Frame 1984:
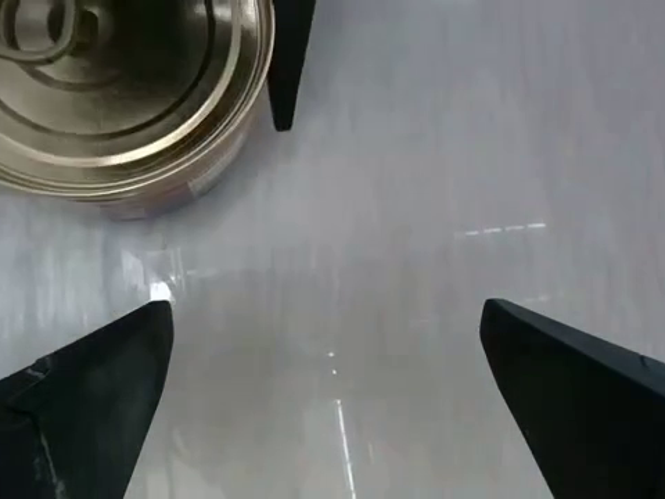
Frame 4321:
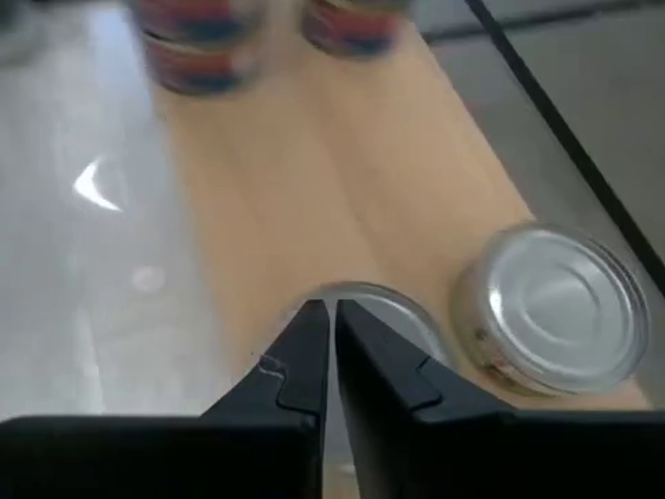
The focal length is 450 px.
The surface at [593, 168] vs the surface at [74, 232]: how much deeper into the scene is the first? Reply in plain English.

With the surface at [74, 232] set to zero depth, the surface at [593, 168] sits at 1273 mm.

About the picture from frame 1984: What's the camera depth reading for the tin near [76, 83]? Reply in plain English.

The range from the camera to the tin near [76, 83] is 97 mm.

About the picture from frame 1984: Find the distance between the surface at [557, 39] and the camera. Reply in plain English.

The surface at [557, 39] is at a depth of 185 mm.

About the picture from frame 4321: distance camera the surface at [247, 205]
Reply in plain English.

The camera's distance to the surface at [247, 205] comes out to 264 mm.

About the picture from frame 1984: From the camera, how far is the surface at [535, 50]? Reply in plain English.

The camera is separated from the surface at [535, 50] by 182 mm.

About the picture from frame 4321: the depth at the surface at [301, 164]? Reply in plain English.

Seen from the camera, the surface at [301, 164] lies at a depth of 282 mm.

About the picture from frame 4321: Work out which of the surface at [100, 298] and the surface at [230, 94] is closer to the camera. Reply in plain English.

Depth-wise, of the surface at [100, 298] and the surface at [230, 94], the nearer is the surface at [230, 94].

